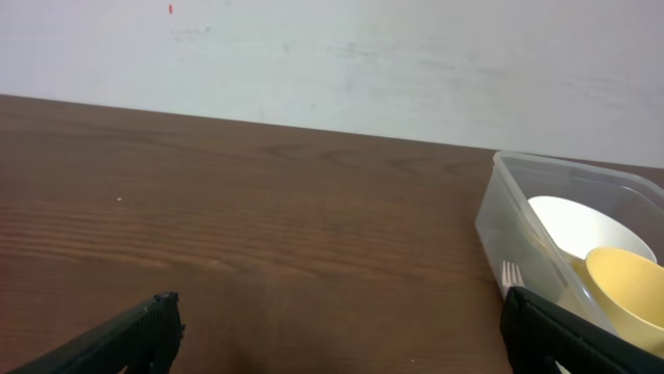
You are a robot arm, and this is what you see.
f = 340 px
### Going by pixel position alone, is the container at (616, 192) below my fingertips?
Nope.

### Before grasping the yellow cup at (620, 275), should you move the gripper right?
Yep.

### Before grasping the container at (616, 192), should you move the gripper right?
Yep.

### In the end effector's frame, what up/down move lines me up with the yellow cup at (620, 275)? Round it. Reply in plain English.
It's 11 centimeters down in the gripper's frame.

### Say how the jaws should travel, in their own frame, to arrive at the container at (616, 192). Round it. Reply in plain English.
Move the gripper 33 centimeters right, 11 centimeters down and 28 centimeters forward.

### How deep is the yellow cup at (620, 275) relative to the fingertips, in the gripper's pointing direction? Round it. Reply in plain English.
Still 14 centimeters.

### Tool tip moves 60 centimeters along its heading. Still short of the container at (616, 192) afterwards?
Nope.

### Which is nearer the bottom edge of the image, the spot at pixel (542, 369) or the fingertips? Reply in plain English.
The spot at pixel (542, 369) is closer to the bottom edge than the fingertips.

